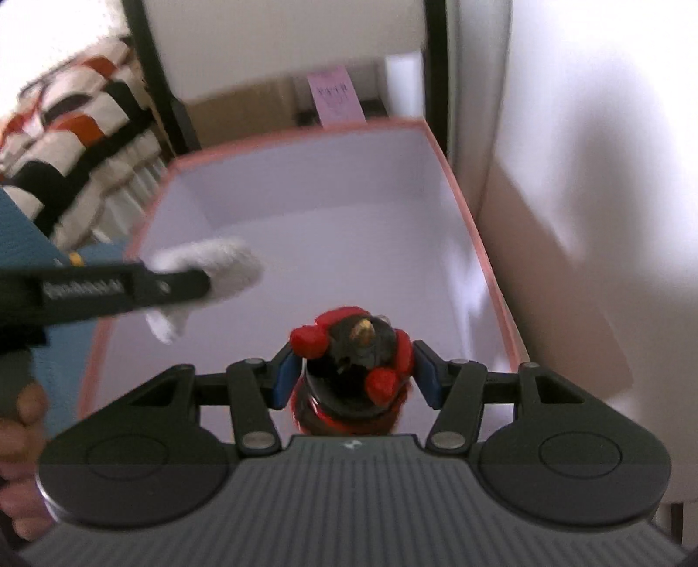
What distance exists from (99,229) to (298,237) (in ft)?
1.94

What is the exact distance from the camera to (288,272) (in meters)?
0.35

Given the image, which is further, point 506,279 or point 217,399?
point 506,279

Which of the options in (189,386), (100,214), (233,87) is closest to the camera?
(189,386)

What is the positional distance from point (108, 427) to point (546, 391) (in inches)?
4.36

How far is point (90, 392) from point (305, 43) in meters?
0.38

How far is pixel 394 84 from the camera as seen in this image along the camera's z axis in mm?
870

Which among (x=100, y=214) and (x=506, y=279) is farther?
(x=100, y=214)

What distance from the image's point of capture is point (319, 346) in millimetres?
113

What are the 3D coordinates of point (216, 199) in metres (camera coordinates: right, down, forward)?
(-0.176, -0.096, 0.375)

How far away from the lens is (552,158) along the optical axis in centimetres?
20.3

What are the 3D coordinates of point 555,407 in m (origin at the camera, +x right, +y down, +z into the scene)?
(0.047, 0.031, 0.060)

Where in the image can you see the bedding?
(65, 130)

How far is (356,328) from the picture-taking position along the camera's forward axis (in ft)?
0.40

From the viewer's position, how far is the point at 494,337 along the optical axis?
19.6cm

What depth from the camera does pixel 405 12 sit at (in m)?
0.25

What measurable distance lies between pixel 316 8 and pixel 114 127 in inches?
29.97

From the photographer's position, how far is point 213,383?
83 mm
